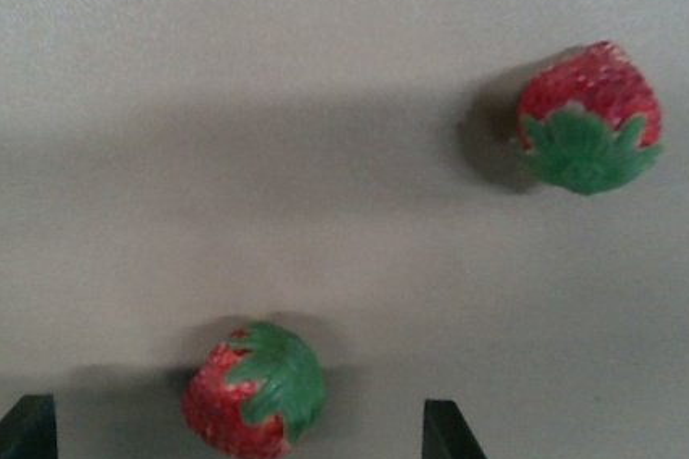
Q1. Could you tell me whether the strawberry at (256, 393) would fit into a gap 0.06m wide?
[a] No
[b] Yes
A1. b

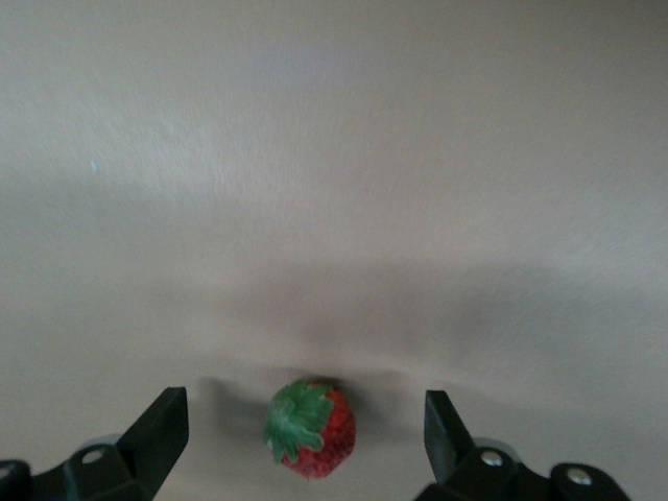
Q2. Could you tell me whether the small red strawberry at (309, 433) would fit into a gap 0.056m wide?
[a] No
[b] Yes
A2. b

